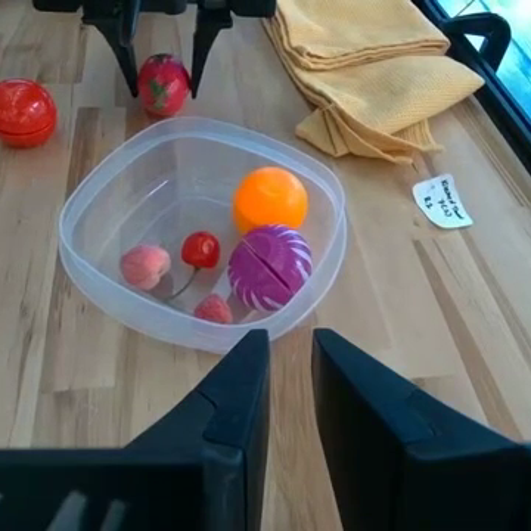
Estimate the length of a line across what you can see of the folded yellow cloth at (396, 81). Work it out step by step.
Real size ~ 20.0 cm
Edge pixels: (292, 81), (483, 81)
Size in pixels = 483 - 292 = 191 px
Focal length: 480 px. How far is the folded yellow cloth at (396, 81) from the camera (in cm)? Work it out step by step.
Depth = focal length * real size / size in pixels = 480 * 20.0 / 191 = 50.3 cm
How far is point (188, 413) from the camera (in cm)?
6.7
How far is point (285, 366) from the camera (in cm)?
30.5
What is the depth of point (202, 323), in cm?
29.8
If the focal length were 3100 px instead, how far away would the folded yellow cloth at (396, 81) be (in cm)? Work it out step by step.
Depth = focal length * real size / size in pixels = 3100 * 20.0 / 191 = 324.6 cm
